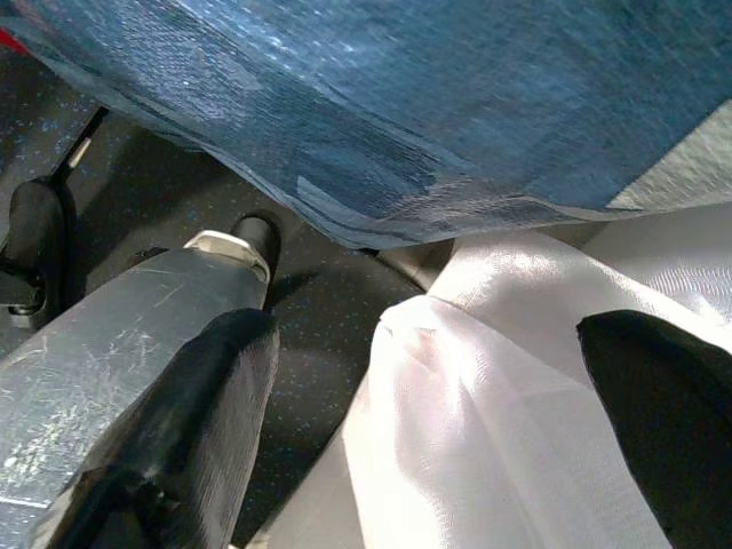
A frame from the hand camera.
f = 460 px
I want to know how far point (677, 508) is from the camera. (Unit: mm) A rough figure will do.
74 millimetres
Depth estimate for point (660, 370), please. (Unit: mm) A rough figure will do.
76 millimetres
camera to point (676, 501) distance pls
(Unit: mm) A rough figure will do.
74 millimetres
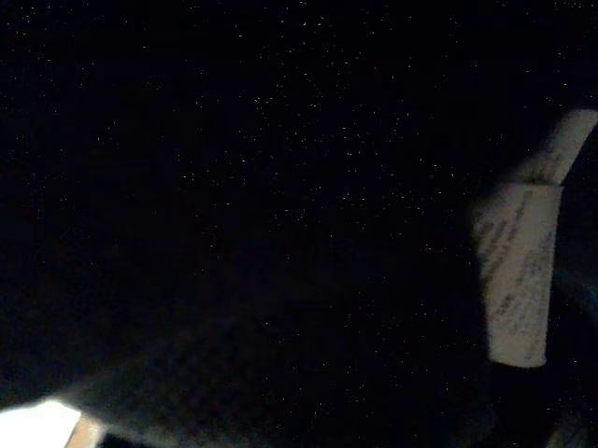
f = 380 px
I want to know how far point (90, 345) is from the camera. (Unit: mm) A rough figure will do.
53 millimetres
Depth estimate for point (202, 276), please. (Unit: mm) A rough figure will do.
54 millimetres
camera to point (71, 299) distance pls
(Unit: mm) A rough figure will do.
51 millimetres
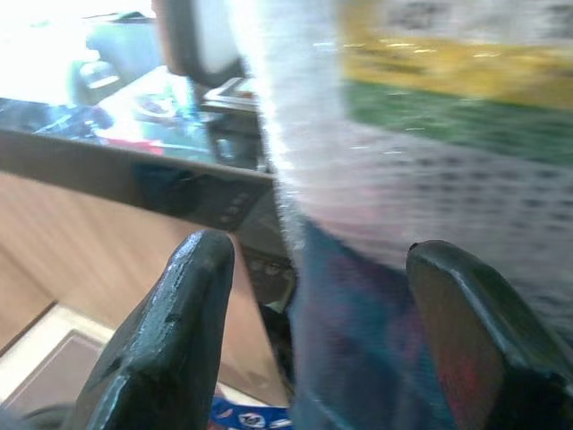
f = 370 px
I want to know how far point (218, 261) is from the camera. (Unit: mm) A rough figure will do.
83 millimetres
Depth estimate for point (328, 90), please. (Unit: mm) A rough figure will do.
111 millimetres
camera to point (330, 268) distance pls
(Unit: mm) A rough figure will do.
199 millimetres
